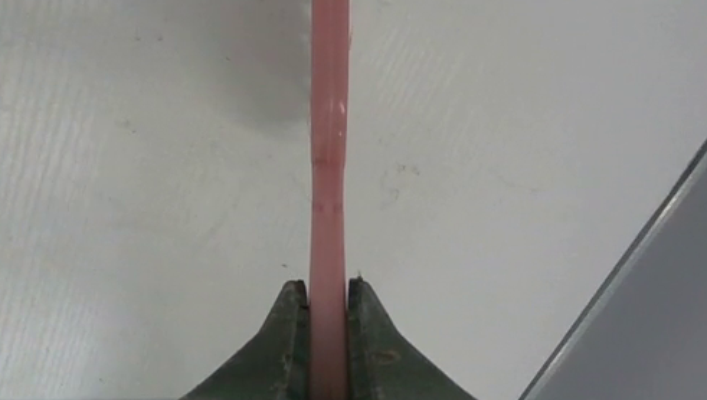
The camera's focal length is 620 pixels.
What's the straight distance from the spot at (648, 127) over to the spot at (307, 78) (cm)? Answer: About 21.2 centimeters apart.
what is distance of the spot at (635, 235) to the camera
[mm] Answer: 418 millimeters.
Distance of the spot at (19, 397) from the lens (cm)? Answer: That's 34.7 centimeters.
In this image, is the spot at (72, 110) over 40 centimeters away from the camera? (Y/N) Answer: N.
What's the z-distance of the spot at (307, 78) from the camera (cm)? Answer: It's about 30.5 centimeters away.
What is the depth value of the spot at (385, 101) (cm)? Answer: It's 32.3 centimeters away.
